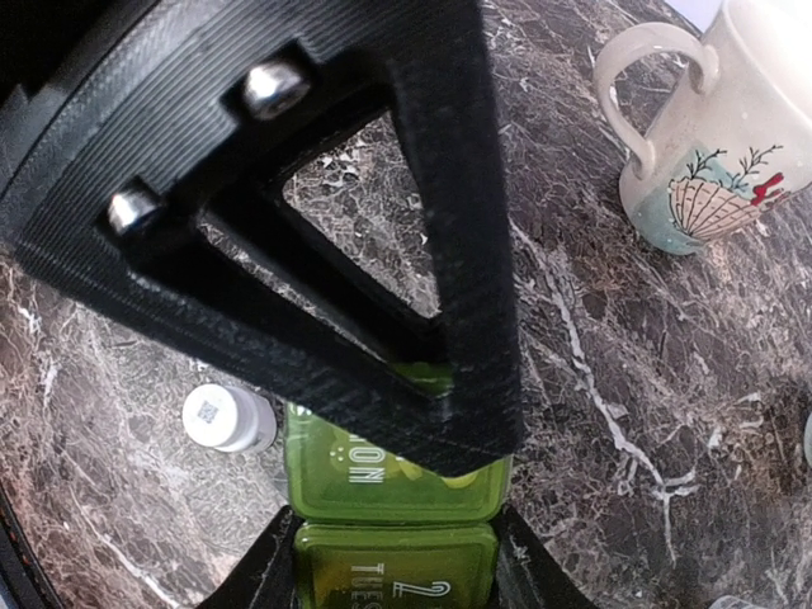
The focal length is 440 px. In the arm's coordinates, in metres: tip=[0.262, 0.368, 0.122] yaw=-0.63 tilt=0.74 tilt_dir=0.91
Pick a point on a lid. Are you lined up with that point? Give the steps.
Lid: at (350, 567)
Going straight down, the gripper lands at: (395, 525)
Offset right in the picture ≈ -0.009 m
Offset up in the picture ≈ -0.004 m
Picture right, in the arm's axes = (cos(yaw), sin(yaw)) = (cos(-0.63), sin(-0.63)) = (0.808, -0.589)
Picture up, in the arm's axes = (-sin(yaw), cos(yaw)) = (0.589, 0.808)
Move = offset right × picture right + offset up × picture up = -0.009 × (0.808, -0.589) + (-0.004) × (0.589, 0.808) = (-0.010, 0.002) m
Target = tip + move = (0.262, 0.368) + (-0.010, 0.002) = (0.252, 0.370) m
Length of the move = √((-0.010)² + 0.002²) = 0.010 m
Lined up (within 0.02 m)? 0.010 < 0.02, so yes
